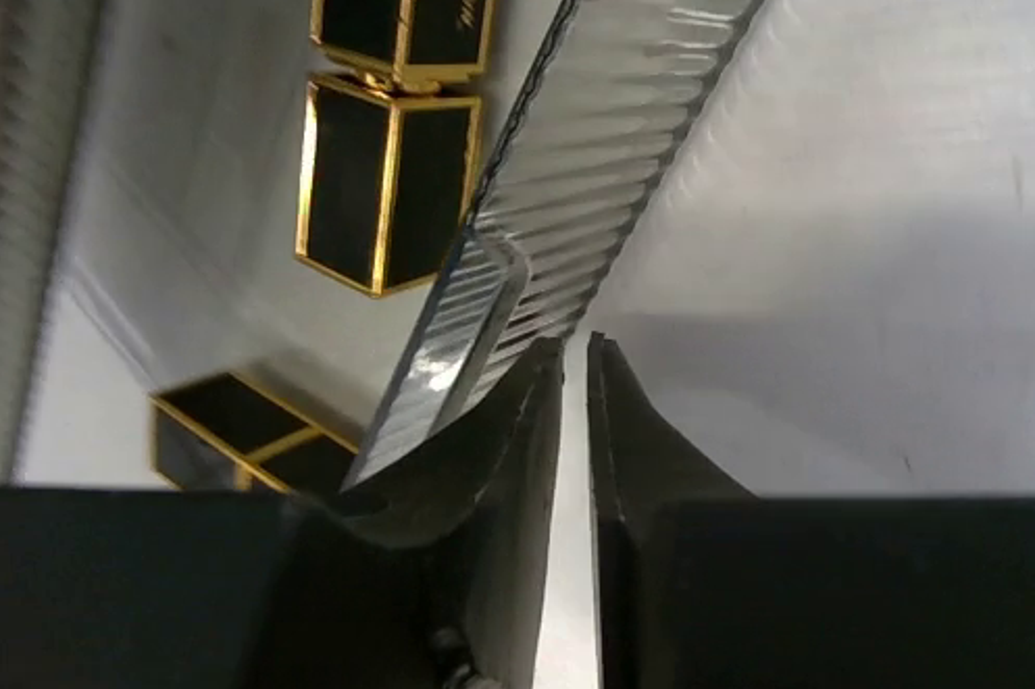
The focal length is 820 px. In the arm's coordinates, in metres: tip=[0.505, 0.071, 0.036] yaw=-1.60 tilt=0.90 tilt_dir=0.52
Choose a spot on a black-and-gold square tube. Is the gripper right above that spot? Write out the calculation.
Black-and-gold square tube: at (388, 157)
Going straight down, the gripper lands at: (620, 342)
Error right in the picture ≈ -0.031 m
Error up in the picture ≈ 0.036 m
Picture right, in the arm's axes = (cos(yaw), sin(yaw)) = (cos(-1.60), sin(-1.60)) = (-0.029, -1.000)
Picture up, in the arm's axes = (-sin(yaw), cos(yaw)) = (1.000, -0.029)
Move = error right × picture right + error up × picture up = -0.031 × (-0.029, -1.000) + 0.036 × (1.000, -0.029) = (0.037, 0.030) m
Target = tip + move = (0.505, 0.071) + (0.037, 0.030) = (0.542, 0.101) m
Distance to move = √(0.037² + 0.030²) = 0.048 m
Lined up (within 0.02 m)? 0.048 ≥ 0.02, so no
